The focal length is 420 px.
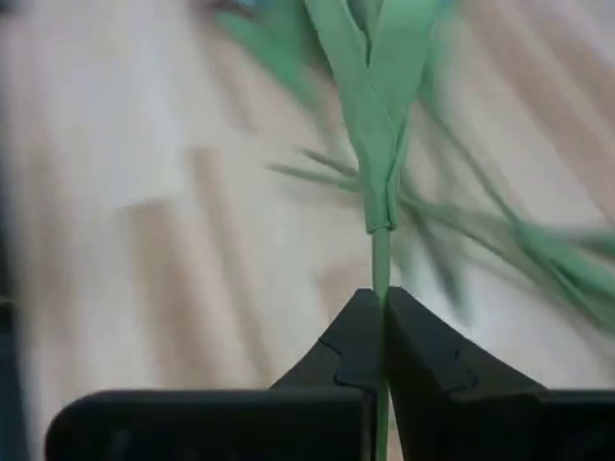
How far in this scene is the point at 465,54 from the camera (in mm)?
293

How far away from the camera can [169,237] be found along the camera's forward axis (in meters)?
0.237

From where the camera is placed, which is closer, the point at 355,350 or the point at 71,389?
the point at 355,350

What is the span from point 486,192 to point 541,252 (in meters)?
0.047

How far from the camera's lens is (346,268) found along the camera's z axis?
0.743ft

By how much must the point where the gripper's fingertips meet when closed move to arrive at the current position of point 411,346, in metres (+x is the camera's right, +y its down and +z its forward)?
(-0.001, 0.002, -0.035)

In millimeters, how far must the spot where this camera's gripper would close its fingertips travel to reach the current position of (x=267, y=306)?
119

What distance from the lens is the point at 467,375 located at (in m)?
0.060

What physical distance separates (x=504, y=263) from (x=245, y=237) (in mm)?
146

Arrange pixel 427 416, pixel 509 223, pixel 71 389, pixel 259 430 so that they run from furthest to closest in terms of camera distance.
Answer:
1. pixel 509 223
2. pixel 71 389
3. pixel 427 416
4. pixel 259 430

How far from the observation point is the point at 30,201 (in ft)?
0.813

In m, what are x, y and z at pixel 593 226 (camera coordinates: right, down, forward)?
(0.171, -0.003, 0.234)

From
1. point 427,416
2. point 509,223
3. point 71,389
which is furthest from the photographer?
point 509,223

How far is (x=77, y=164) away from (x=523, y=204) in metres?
0.269

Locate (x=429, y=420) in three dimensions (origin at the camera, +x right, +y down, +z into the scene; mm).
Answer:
(20, 30, 64)

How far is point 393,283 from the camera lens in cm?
22.2

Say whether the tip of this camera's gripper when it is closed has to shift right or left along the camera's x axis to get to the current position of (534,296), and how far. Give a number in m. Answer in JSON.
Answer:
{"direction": "right", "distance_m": 0.105}

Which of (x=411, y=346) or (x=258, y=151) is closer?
(x=411, y=346)

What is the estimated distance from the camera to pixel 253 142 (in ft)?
0.861

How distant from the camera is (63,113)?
275 millimetres

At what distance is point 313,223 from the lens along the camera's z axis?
9.38 inches

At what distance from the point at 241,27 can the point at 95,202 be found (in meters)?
0.155

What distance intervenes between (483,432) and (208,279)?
19.4 centimetres

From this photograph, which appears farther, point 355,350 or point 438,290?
point 438,290

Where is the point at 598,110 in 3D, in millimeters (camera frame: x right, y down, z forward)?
(201, -83, 270)

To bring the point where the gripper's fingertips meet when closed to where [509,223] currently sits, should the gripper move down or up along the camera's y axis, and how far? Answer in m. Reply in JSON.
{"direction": "up", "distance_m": 0.023}

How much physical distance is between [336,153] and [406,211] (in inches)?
2.27
